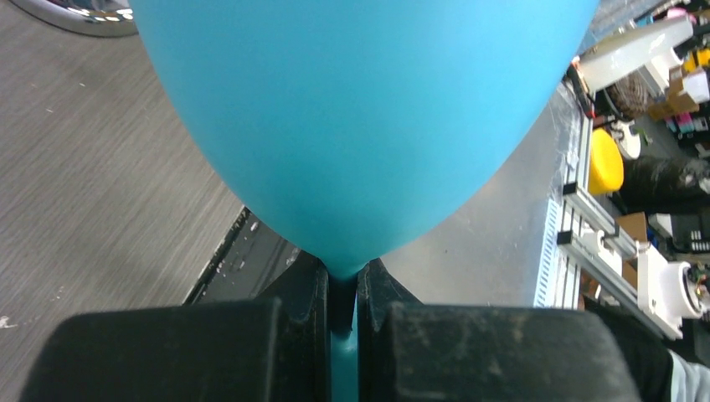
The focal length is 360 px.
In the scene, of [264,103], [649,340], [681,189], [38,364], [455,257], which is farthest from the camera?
[681,189]

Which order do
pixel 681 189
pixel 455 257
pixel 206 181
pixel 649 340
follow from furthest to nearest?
1. pixel 681 189
2. pixel 649 340
3. pixel 455 257
4. pixel 206 181

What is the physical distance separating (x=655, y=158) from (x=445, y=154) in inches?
134.90

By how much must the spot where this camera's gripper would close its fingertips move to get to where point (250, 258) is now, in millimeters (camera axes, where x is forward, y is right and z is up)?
(209, -100, -38)

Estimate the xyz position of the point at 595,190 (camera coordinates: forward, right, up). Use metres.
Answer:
(2.008, 1.347, 0.063)

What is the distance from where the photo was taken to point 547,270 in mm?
631

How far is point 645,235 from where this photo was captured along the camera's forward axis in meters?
1.394

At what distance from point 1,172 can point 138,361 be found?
34.9cm

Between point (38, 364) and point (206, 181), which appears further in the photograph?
point (206, 181)

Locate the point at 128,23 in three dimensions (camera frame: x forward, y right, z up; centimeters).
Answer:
(33.4, -21.1, 16.6)

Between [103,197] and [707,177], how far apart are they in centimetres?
336.0

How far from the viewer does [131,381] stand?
3.0 centimetres

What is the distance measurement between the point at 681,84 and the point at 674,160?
1.583 meters

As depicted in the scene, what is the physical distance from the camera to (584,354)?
3.2 centimetres

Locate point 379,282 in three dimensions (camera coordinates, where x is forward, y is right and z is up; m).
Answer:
(0.094, 0.006, -0.021)

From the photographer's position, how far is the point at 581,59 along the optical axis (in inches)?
34.01

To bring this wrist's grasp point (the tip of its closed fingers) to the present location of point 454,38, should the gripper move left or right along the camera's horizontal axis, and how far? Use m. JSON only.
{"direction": "right", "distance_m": 0.017}

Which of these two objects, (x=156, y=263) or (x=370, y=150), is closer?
(x=370, y=150)

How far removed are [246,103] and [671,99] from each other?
473.7cm

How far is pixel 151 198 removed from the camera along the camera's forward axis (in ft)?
1.061

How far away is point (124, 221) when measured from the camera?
308 millimetres

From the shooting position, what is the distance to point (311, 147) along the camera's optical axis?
64 millimetres

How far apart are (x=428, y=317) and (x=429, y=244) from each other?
0.463 metres

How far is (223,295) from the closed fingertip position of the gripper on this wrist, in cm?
23.3

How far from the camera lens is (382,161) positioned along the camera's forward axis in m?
0.065

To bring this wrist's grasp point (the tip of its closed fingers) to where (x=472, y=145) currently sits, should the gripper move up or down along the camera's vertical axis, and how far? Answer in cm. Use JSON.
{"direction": "up", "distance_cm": 2.9}
